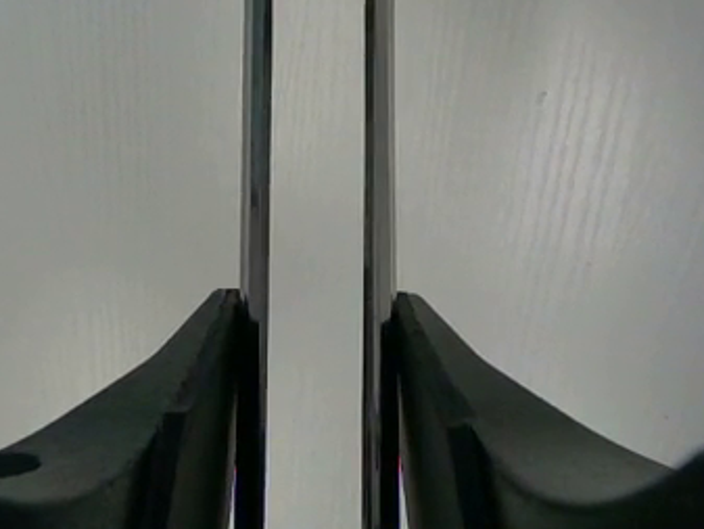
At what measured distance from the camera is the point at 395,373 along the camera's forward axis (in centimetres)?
13.5

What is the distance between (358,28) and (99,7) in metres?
0.098

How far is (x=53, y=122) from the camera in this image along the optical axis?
0.323 meters

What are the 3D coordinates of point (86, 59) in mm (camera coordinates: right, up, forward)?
(-101, 78, 302)

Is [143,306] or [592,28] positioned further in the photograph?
[143,306]

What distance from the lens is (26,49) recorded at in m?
0.308

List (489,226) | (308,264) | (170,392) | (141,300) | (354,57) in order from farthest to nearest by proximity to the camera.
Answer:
(141,300) > (308,264) > (489,226) > (354,57) > (170,392)

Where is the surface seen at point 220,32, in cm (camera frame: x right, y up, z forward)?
(-4.6, 8.2, 28.1)

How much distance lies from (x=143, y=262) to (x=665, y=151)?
21.1 centimetres

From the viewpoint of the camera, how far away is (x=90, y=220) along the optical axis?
0.345 metres

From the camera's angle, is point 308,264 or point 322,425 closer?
point 308,264

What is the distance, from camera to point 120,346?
1.246 feet

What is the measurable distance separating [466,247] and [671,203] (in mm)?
71

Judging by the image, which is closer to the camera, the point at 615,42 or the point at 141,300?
the point at 615,42

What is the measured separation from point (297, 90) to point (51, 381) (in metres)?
0.216

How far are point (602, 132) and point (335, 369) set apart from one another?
0.150m

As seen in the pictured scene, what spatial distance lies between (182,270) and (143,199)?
35mm

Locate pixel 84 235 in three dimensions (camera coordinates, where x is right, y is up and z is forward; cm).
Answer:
(-11.6, 1.3, 35.0)

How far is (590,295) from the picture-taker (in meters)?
0.296

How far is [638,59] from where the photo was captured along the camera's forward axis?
0.247 m

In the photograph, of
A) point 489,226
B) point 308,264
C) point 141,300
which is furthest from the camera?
point 141,300

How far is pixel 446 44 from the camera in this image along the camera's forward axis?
261mm

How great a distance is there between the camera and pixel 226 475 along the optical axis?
0.400 ft
